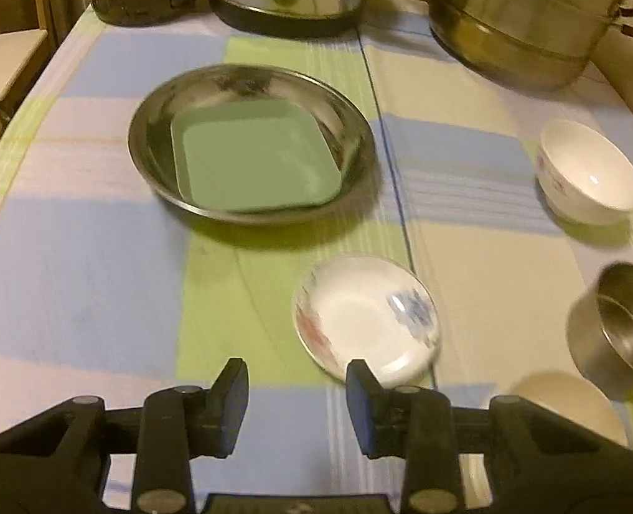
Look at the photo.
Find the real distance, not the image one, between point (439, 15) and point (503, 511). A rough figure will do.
66 centimeters
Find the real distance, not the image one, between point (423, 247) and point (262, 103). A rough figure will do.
21 centimeters
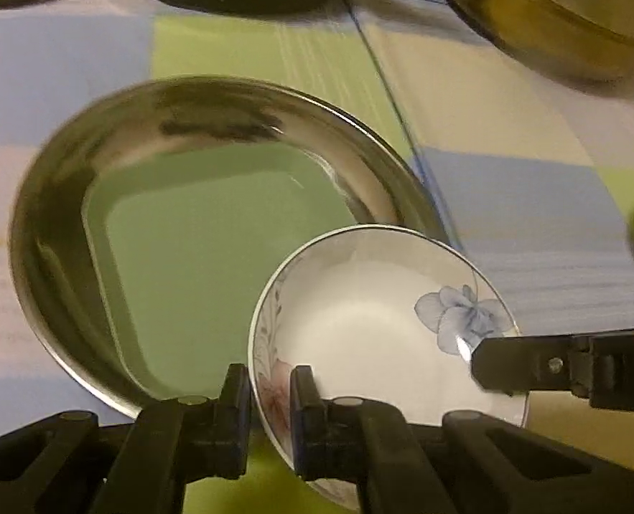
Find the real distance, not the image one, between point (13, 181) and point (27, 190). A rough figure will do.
6 centimeters
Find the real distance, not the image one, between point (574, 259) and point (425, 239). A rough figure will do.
20 centimeters
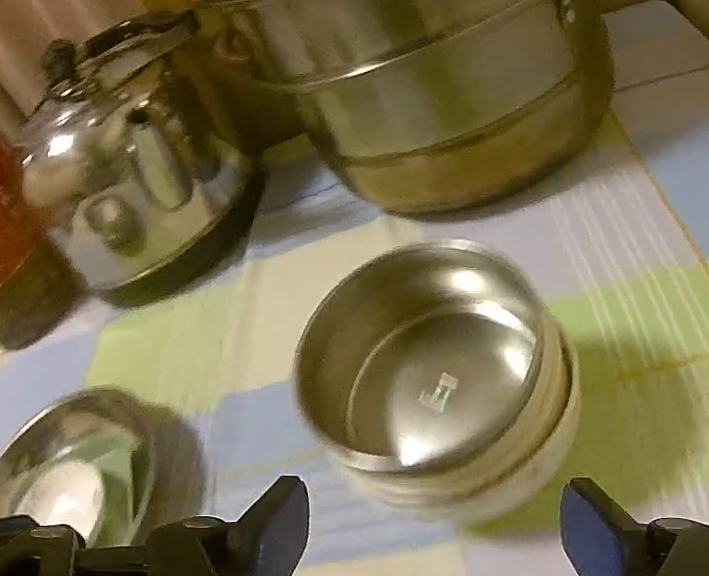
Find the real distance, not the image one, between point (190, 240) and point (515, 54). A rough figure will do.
34 centimeters
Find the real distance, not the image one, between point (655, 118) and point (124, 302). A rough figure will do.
52 centimeters
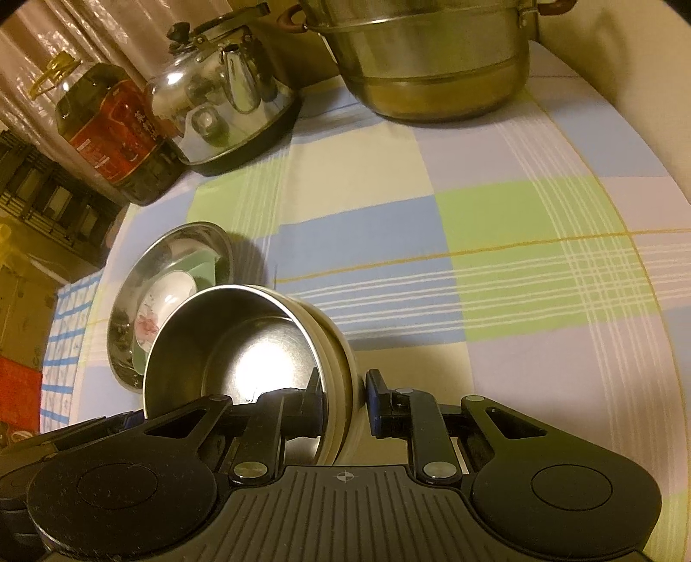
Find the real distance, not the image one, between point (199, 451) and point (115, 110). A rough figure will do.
56 centimeters
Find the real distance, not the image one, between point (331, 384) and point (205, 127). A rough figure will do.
44 centimeters
